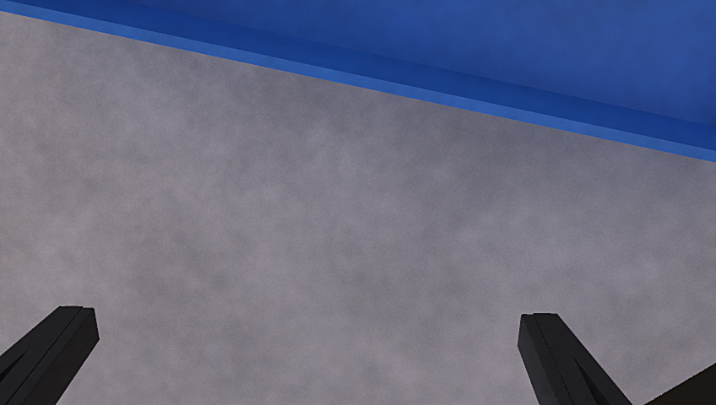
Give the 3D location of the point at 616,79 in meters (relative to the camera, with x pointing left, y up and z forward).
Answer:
(-0.101, 0.048, 0.247)

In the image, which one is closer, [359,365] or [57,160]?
[57,160]

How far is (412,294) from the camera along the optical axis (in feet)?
0.953

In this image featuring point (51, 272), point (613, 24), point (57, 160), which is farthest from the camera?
point (51, 272)

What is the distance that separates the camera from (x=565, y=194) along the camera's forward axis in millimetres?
269

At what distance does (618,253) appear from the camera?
0.909 feet

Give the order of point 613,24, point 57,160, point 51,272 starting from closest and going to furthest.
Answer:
point 613,24 → point 57,160 → point 51,272

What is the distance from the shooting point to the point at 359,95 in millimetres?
259

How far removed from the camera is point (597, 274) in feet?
0.923

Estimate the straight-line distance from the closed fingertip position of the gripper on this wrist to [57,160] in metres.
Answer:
0.206

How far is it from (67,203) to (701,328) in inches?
11.44

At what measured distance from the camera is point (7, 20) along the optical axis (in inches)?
10.09

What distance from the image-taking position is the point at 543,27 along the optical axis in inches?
9.52

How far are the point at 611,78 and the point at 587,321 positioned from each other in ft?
0.365

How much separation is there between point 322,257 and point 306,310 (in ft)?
0.096

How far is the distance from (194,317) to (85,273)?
5.4 centimetres

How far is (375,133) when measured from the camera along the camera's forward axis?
10.39 inches

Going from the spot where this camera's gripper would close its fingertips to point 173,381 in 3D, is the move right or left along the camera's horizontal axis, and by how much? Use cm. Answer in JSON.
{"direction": "left", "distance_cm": 8.3}

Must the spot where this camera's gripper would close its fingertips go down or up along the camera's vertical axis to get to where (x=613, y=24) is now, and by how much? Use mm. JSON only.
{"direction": "up", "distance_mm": 90}

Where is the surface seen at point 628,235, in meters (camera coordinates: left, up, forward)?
(-0.116, -0.014, 0.274)

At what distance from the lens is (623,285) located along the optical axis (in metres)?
0.282

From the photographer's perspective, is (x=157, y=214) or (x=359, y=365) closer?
(x=157, y=214)

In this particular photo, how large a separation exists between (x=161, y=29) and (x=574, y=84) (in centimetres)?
15.5

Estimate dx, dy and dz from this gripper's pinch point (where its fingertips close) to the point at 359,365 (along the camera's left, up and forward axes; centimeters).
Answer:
(-1.0, -5.6, 19.0)

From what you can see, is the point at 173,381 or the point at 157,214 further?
the point at 173,381

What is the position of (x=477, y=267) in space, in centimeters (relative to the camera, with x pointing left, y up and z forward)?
(-5.3, -2.9, 28.4)

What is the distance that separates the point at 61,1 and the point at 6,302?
161mm
